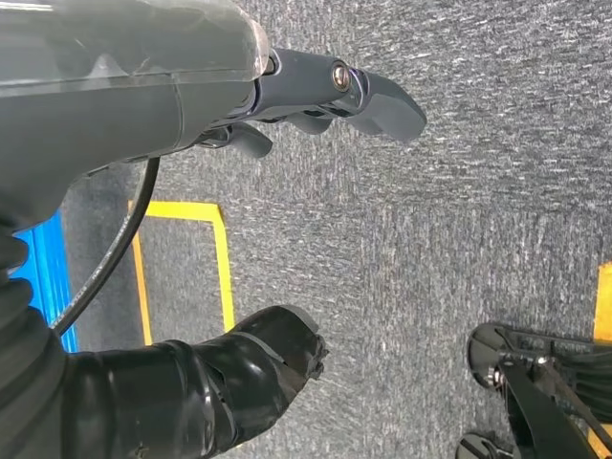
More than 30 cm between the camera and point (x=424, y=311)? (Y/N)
Y.

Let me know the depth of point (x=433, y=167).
About 51.4 cm.

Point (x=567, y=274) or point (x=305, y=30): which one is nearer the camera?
Point (x=567, y=274).

